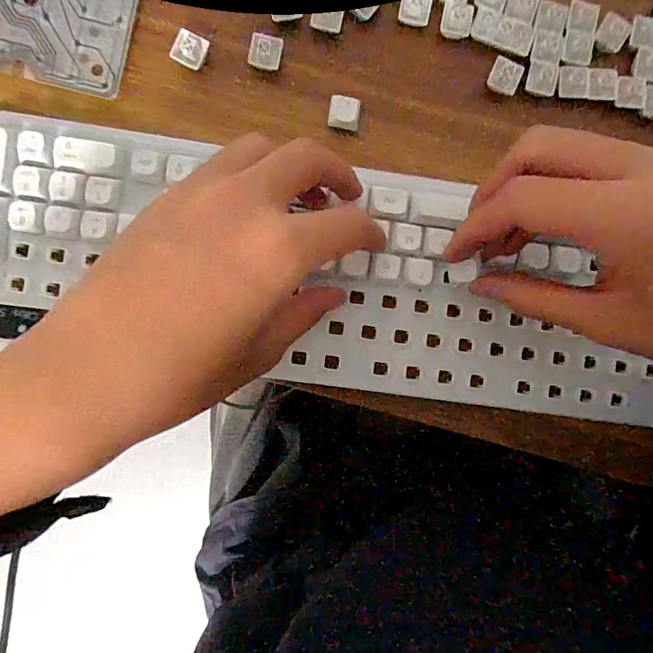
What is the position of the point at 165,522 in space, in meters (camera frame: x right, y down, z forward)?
(-0.172, 0.209, 0.450)

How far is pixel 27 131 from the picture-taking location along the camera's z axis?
0.227 metres

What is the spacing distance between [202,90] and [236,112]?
0.023 m

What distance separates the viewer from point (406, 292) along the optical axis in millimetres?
245

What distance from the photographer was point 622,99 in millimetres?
251

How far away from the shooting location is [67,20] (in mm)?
235

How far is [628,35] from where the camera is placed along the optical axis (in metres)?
0.250

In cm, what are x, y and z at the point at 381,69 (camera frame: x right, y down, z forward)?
(3.3, -15.5, 25.4)

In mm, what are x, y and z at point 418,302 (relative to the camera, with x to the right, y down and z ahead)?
(54, -14, 245)

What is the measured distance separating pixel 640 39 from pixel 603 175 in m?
0.158

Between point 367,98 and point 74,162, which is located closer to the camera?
point 74,162

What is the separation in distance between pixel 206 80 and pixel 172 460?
1.245ft

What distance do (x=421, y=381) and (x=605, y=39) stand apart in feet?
0.757

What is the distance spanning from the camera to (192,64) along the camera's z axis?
0.786ft

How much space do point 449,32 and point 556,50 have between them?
0.064 m

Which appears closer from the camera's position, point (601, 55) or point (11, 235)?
point (11, 235)

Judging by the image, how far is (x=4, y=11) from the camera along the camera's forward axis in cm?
23.4

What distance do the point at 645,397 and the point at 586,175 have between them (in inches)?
6.06

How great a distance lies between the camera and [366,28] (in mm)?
246

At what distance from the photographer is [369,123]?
0.260m
